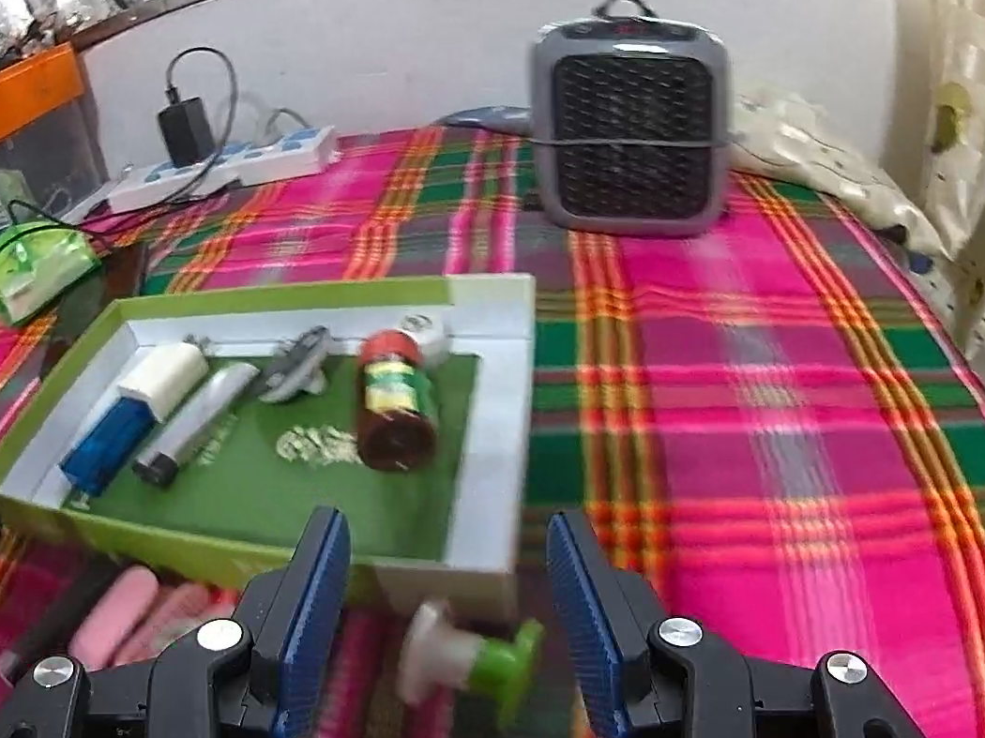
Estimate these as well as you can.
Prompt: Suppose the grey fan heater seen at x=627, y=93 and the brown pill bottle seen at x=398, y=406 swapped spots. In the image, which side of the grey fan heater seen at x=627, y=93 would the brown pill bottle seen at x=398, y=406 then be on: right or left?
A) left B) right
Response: B) right

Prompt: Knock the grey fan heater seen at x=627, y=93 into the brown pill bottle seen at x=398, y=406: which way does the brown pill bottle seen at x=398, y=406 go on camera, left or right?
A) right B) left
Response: B) left

